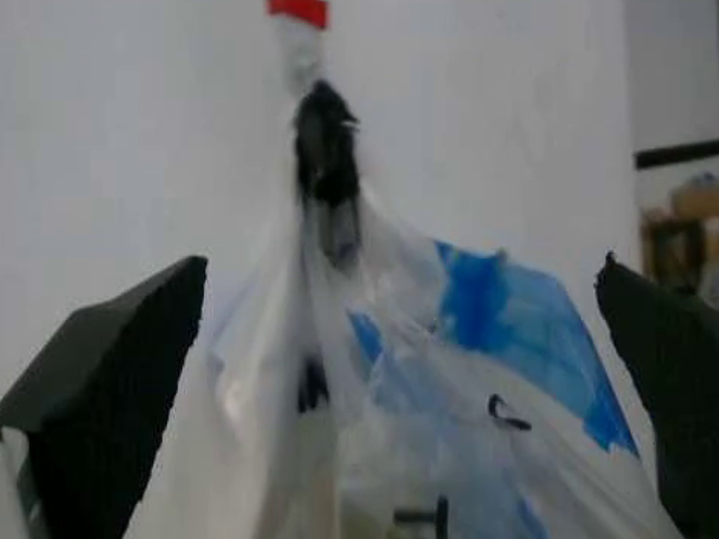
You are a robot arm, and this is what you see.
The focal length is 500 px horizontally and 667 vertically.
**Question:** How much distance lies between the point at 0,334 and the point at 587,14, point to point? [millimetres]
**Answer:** ~677 millimetres

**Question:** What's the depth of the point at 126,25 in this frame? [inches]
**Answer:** I'd say 14.3 inches.

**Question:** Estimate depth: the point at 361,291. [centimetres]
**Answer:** It's roughly 44.6 centimetres from the lens.

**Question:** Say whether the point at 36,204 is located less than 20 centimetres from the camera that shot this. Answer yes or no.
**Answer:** No.

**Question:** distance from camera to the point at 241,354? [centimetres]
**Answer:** Estimated at 34.3 centimetres.

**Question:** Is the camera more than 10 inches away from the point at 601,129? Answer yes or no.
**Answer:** Yes.

